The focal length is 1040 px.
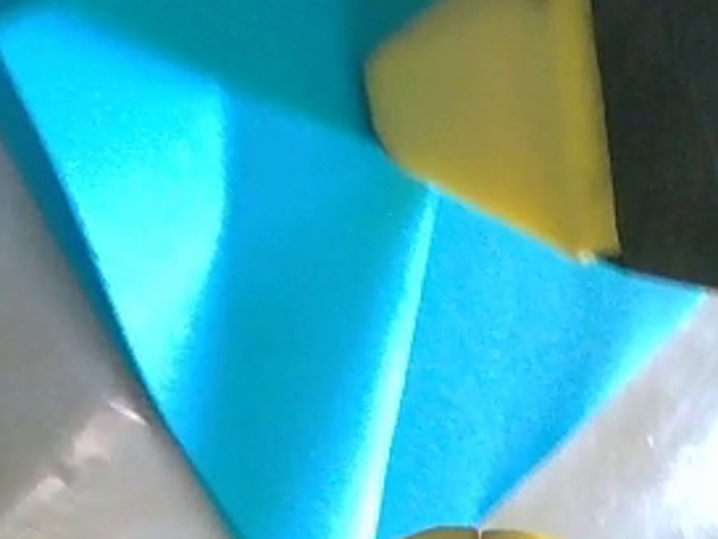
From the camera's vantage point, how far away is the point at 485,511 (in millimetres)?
163

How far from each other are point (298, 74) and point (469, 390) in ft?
0.183

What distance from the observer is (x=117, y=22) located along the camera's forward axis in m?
0.119

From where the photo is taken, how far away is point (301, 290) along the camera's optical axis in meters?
0.138

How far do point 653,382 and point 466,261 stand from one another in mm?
52

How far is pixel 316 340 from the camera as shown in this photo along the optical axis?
0.140m

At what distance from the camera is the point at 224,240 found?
0.130 meters

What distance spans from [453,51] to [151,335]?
49 millimetres

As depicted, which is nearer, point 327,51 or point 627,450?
point 327,51

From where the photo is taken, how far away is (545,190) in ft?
0.386

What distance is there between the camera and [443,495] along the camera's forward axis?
0.158 m

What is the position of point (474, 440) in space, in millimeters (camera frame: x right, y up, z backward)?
(18, -26, -160)

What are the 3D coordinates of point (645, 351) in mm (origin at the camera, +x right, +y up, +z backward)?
(51, -15, -181)

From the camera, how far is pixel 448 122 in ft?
0.416

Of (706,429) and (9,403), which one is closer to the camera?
(9,403)

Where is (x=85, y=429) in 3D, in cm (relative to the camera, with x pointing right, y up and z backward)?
(-3.1, -1.8, -12.5)

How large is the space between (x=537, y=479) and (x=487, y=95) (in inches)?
3.00

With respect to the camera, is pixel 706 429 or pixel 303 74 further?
pixel 706 429

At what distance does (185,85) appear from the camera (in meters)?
0.124

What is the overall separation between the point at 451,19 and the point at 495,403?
64 millimetres

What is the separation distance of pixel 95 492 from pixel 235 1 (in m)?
0.061
